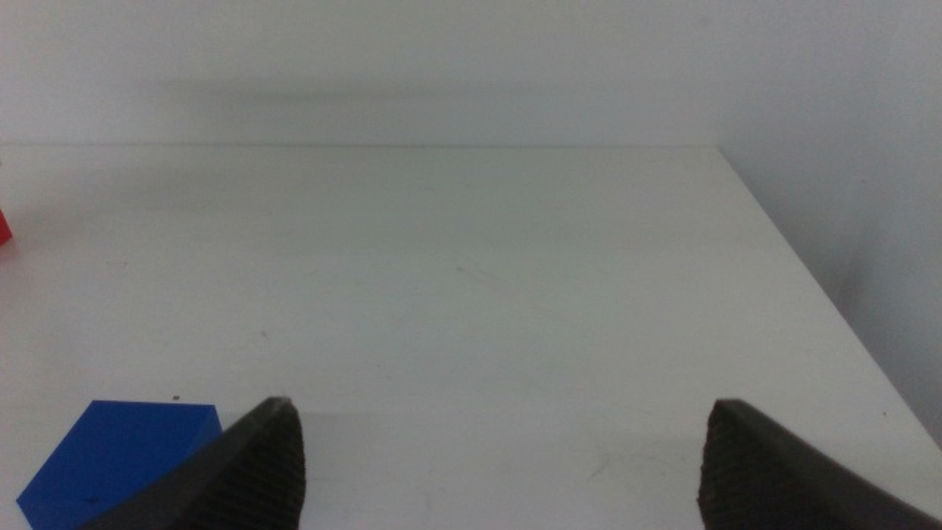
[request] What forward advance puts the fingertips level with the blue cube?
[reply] 11 cm
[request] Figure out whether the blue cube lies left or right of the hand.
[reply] left
